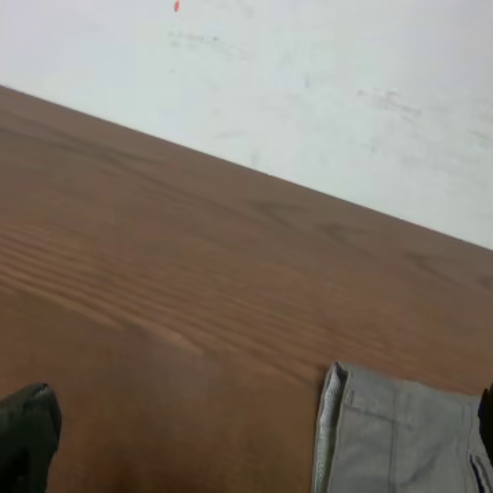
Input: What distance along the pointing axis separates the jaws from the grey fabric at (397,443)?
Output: Approximately 143 millimeters
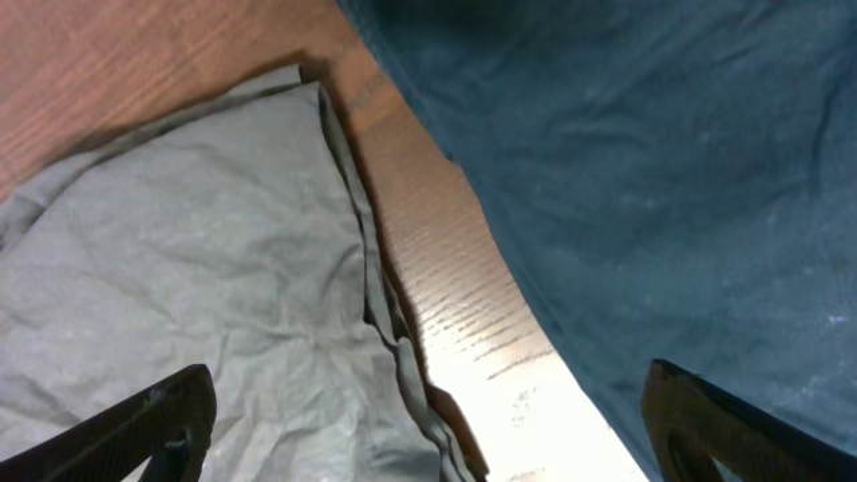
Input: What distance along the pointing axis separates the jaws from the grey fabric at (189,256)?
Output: Approximately 165 millimeters
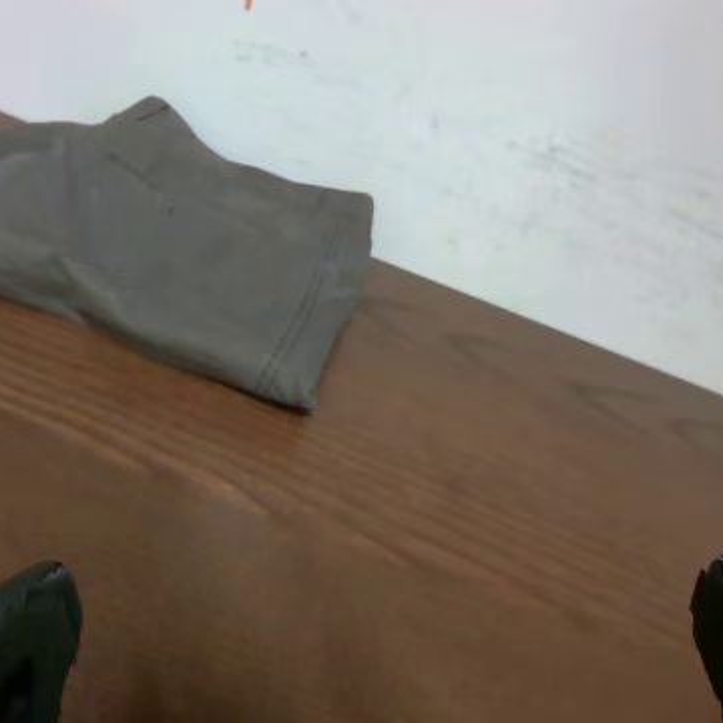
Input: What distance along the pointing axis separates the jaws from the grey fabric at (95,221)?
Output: Approximately 341 millimeters
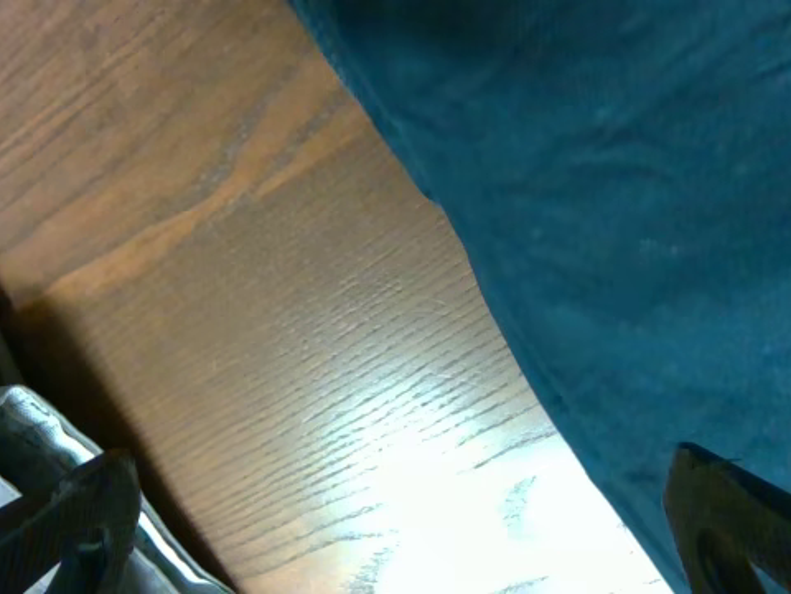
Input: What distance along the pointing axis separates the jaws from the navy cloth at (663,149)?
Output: Approximately 154 millimeters
